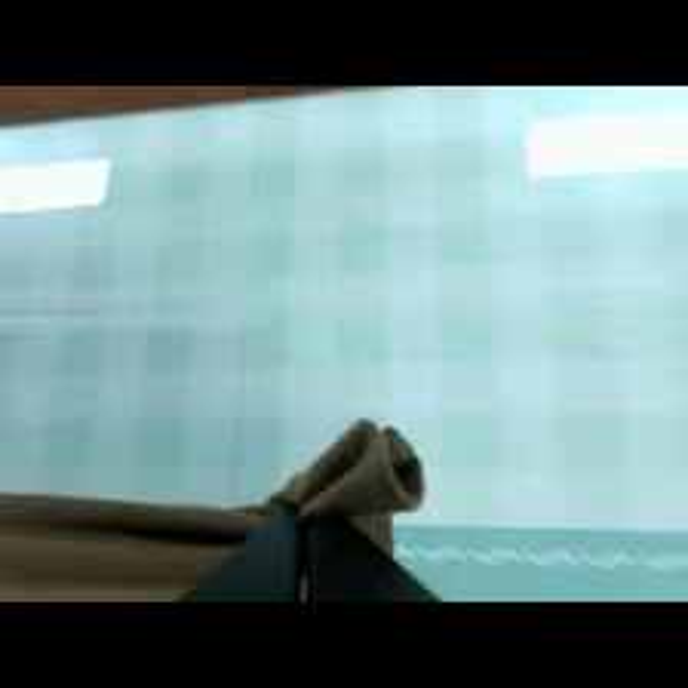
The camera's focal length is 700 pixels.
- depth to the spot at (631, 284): 52.0 centimetres
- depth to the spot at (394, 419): 52.4 centimetres
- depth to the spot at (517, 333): 52.6 centimetres
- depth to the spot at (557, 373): 50.9 centimetres
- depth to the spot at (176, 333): 58.6 centimetres
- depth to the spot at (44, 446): 57.7 centimetres
